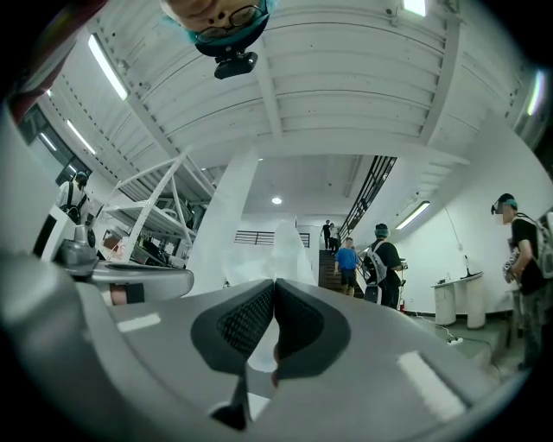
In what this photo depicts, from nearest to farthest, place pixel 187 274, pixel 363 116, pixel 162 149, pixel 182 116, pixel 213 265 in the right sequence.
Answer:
1. pixel 187 274
2. pixel 213 265
3. pixel 363 116
4. pixel 182 116
5. pixel 162 149

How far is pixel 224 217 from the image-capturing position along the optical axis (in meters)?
1.05

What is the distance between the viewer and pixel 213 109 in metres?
1.30

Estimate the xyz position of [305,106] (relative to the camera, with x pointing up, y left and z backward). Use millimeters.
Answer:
(1253, -328, -1217)

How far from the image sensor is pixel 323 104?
1153mm

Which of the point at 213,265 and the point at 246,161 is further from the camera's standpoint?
the point at 246,161

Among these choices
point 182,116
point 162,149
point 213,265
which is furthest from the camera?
point 162,149

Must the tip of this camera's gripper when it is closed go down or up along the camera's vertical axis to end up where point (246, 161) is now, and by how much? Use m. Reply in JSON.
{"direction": "up", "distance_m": 0.663}

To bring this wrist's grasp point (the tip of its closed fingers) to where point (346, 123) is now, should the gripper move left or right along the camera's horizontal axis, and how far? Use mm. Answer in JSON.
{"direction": "right", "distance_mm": 862}

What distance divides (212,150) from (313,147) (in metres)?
1.50

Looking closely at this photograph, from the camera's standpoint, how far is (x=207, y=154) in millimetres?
1817

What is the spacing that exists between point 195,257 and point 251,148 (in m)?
1.33

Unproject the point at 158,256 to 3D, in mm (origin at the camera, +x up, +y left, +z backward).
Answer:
(-398, 1151, -985)

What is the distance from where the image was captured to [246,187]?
55.06 inches

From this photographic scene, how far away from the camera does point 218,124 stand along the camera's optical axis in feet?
4.93

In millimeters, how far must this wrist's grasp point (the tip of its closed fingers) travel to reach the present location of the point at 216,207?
1108

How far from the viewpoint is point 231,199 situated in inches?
44.93

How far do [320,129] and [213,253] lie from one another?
180.0cm

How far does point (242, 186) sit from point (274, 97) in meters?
1.04

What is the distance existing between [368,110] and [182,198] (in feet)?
7.06

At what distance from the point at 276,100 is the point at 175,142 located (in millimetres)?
1812

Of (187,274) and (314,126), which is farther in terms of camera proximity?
(314,126)

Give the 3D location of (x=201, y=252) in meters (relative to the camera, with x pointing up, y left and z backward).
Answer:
(-0.275, 0.564, -0.887)

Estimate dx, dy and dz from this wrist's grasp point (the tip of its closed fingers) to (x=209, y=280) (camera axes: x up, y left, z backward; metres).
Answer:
(-0.433, 0.495, -0.748)

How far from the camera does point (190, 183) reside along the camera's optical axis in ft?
3.60

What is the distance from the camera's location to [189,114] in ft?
4.39

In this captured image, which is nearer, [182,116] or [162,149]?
[182,116]
